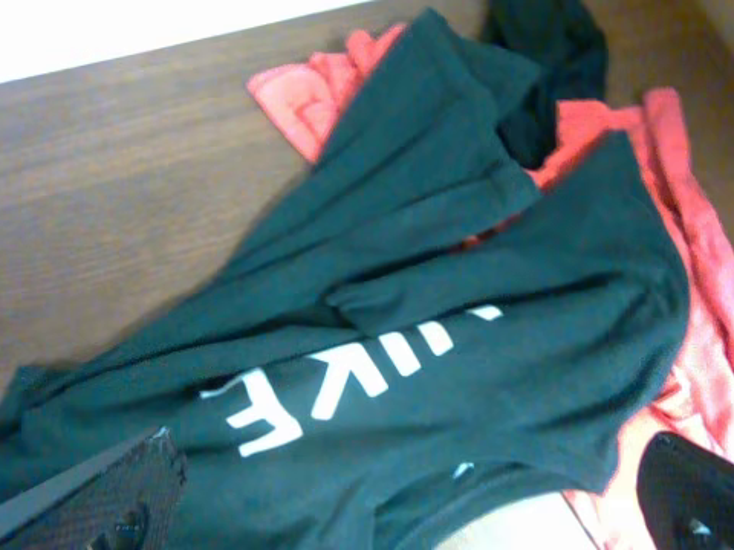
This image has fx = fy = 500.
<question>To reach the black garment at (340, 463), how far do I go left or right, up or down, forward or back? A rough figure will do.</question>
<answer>53 millimetres to the left, 214 millimetres down and 207 millimetres forward</answer>
